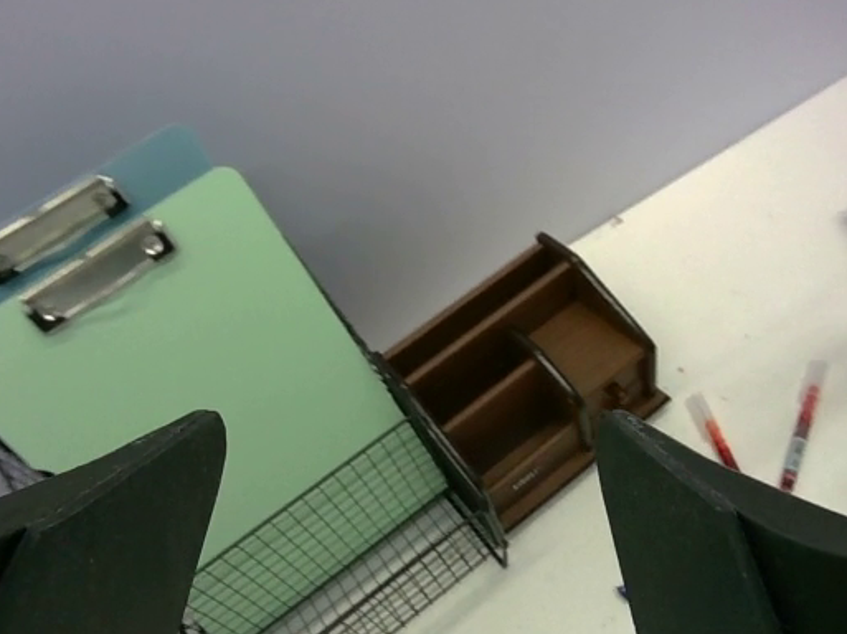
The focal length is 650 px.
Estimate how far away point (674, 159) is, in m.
0.732
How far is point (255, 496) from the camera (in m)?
0.463
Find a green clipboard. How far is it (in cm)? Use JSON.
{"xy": [227, 329], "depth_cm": 43.1}
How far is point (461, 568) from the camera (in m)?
0.539
